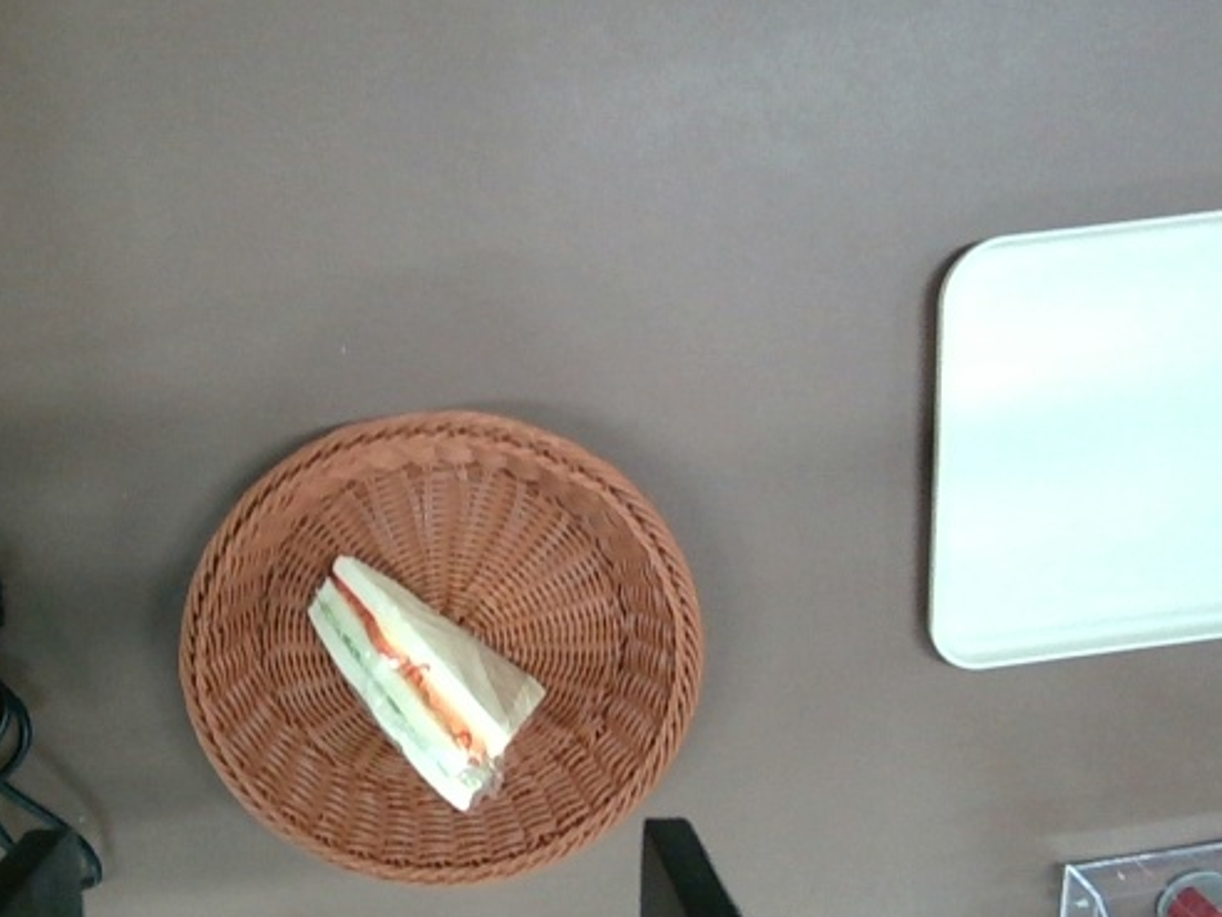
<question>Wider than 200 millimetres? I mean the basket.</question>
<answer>Yes</answer>
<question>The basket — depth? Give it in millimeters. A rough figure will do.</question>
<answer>Roughly 575 millimetres</answer>
